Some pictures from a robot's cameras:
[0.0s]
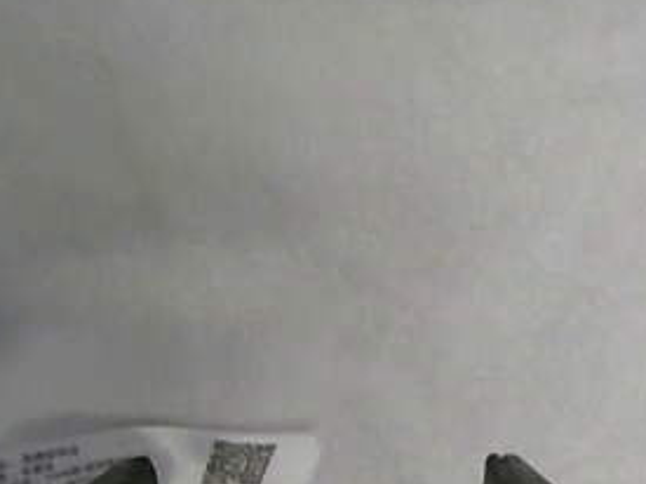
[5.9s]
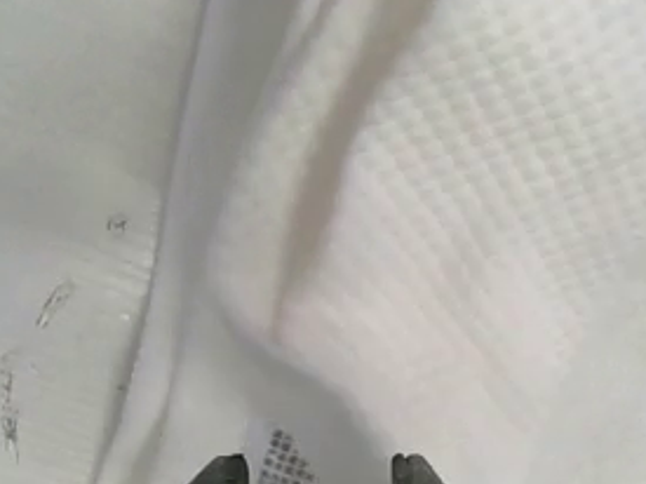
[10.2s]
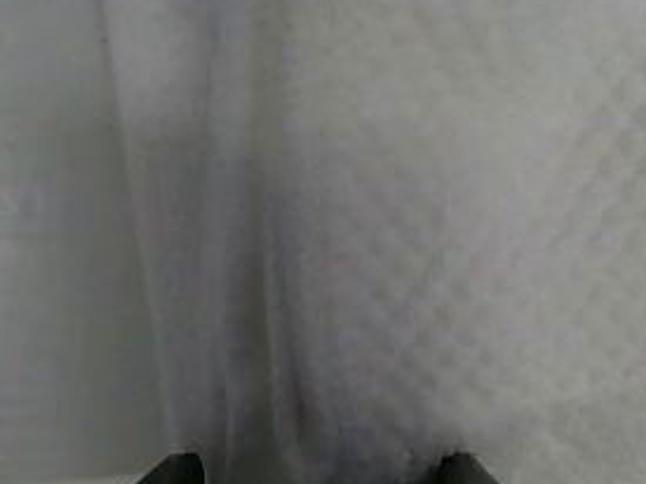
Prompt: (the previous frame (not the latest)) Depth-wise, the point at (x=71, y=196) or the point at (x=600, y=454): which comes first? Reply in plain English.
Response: The point at (x=71, y=196) is in front.

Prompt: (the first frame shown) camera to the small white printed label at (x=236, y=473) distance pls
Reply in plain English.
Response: Estimated at 222 millimeters.

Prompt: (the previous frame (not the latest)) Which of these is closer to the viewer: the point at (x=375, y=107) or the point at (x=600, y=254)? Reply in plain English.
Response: The point at (x=375, y=107), by the look of it.

